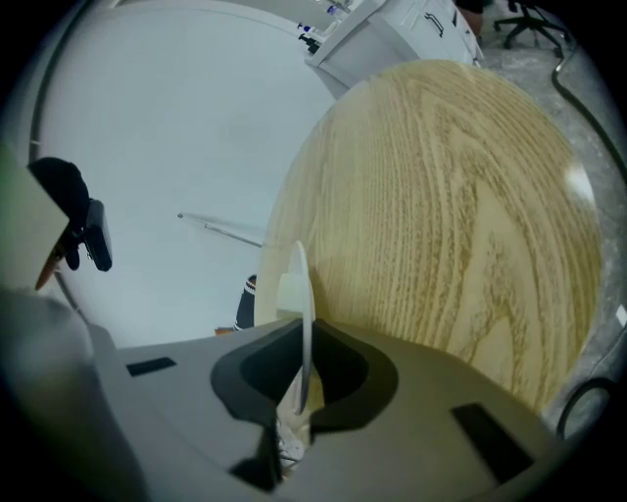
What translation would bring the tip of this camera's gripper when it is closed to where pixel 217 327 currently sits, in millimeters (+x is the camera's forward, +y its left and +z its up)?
(851, 755, -560)

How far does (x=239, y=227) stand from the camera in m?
0.720

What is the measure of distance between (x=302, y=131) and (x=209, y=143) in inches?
16.46

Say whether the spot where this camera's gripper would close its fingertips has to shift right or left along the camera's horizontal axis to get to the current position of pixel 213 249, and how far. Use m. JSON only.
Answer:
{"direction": "left", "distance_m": 0.553}

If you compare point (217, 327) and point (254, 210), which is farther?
point (217, 327)

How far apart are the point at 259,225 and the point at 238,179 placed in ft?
0.814

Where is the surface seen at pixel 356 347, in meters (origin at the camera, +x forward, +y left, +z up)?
(0.072, -0.022, -0.054)

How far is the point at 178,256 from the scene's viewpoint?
25.72 inches

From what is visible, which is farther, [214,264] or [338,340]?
[214,264]

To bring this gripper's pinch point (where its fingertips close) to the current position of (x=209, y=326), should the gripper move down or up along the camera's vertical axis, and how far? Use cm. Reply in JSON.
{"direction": "down", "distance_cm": 54.2}

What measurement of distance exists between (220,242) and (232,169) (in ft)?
1.250

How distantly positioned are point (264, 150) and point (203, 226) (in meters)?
0.479

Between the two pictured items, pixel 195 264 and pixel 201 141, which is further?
pixel 195 264

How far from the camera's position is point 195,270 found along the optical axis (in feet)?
2.378

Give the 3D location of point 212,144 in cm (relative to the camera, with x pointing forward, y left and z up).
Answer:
(48.1, 44.4, 45.1)

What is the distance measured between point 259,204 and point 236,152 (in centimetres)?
26.5

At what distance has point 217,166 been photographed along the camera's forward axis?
21.20 inches

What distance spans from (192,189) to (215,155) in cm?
19.0

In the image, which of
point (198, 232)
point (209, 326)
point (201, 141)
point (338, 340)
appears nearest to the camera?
point (338, 340)

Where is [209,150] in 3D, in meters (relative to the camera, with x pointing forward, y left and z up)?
(0.488, 0.460, 0.428)

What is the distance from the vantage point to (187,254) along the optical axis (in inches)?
26.42

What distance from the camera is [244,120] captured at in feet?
1.557

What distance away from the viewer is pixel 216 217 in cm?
64.7

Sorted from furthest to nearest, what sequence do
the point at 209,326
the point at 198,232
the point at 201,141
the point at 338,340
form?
the point at 209,326
the point at 198,232
the point at 201,141
the point at 338,340

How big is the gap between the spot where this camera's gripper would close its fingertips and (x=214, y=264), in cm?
86.5

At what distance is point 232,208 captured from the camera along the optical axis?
2.159 feet

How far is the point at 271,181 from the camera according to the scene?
66.3 cm
